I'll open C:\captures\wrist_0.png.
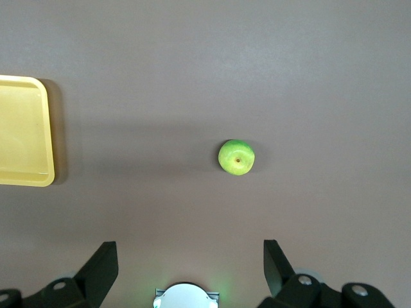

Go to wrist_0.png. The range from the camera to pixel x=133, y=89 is 0.58 metres.
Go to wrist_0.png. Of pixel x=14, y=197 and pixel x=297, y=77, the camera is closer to pixel x=297, y=77.
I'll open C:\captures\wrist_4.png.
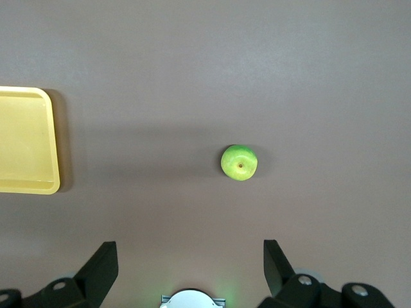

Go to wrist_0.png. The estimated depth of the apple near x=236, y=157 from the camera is 0.55 metres.
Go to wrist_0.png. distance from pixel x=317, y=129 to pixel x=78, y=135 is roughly 0.58 metres
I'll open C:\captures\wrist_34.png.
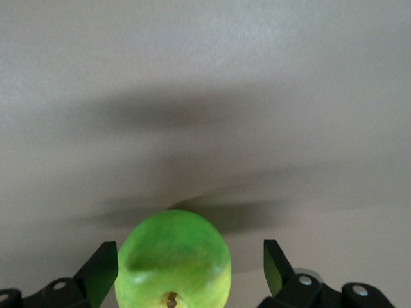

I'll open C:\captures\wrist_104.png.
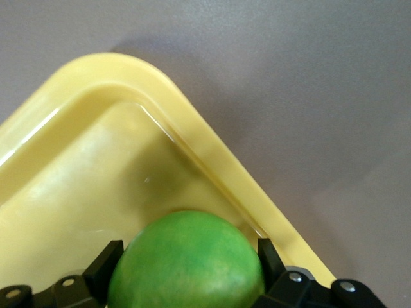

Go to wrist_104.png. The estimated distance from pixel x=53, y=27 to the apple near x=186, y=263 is 0.13 metres.
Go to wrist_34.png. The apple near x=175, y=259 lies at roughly 0.16 metres from the camera.
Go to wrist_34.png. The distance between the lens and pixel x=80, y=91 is 0.18 metres.
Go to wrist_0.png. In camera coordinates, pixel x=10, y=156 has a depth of 0.63 metres.
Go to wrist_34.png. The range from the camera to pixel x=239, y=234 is 0.21 metres.
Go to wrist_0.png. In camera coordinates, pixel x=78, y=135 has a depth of 0.61 metres.
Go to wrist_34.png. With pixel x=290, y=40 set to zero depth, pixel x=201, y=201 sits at 0.04 metres.
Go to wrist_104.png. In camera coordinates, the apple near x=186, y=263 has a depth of 0.11 metres.
